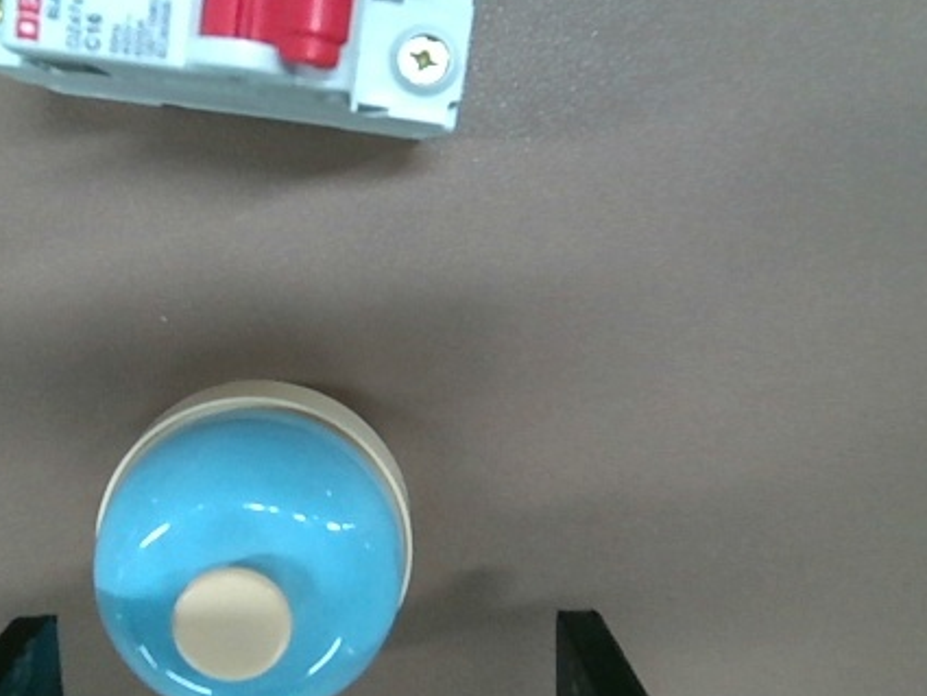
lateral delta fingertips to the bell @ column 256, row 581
Left by 0.3 inches.
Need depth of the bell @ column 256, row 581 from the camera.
Approx. 5.6 inches.
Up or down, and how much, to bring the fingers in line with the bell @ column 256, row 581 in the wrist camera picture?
Up by 0.7 inches.
